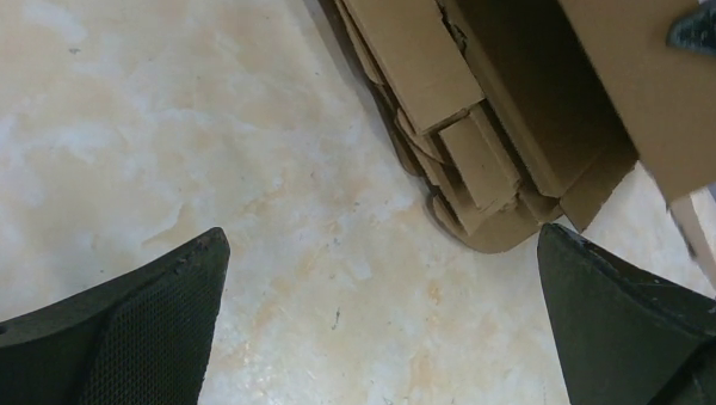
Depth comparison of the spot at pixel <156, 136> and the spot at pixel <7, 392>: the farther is the spot at pixel <156, 136>.
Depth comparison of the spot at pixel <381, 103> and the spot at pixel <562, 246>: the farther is the spot at pixel <381, 103>.
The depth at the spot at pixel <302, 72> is 31 cm.
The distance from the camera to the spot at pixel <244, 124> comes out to 27 cm.
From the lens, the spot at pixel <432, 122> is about 30 cm away.
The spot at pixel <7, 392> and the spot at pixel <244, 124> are 22 cm apart.
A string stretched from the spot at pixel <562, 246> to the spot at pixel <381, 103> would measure 23 cm.
